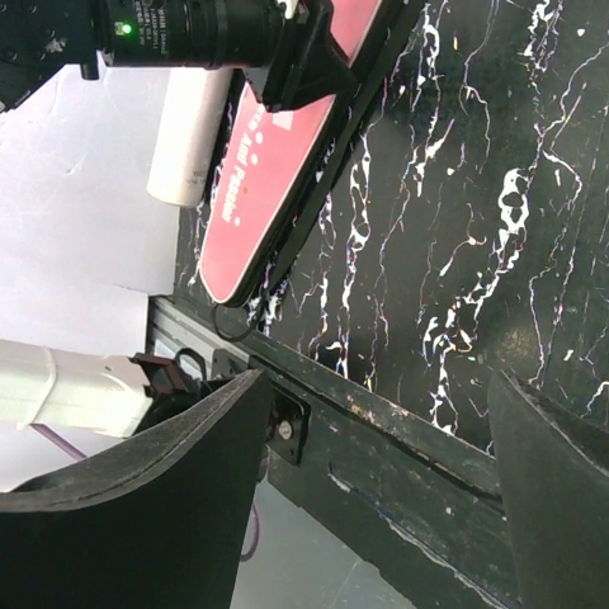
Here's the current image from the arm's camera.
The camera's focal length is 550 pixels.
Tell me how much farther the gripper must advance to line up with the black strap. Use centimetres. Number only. 34.1
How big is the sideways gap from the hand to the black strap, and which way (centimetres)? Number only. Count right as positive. -8.2
